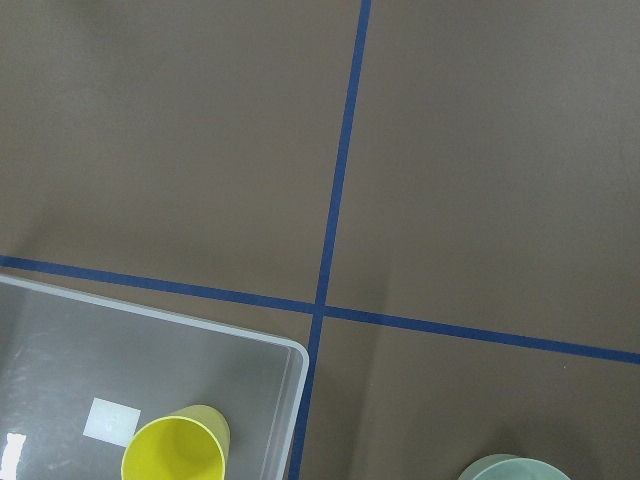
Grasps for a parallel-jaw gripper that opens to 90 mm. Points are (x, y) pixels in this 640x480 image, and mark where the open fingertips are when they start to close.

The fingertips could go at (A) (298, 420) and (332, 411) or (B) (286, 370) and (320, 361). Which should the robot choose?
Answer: B

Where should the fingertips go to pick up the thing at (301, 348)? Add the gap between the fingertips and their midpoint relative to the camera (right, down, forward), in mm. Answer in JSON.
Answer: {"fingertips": [[284, 370], [323, 362]], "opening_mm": 31, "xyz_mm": [-13, 98, 367]}

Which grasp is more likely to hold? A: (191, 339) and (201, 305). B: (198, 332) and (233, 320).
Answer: A

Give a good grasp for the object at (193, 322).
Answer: [[182, 335], [190, 304]]

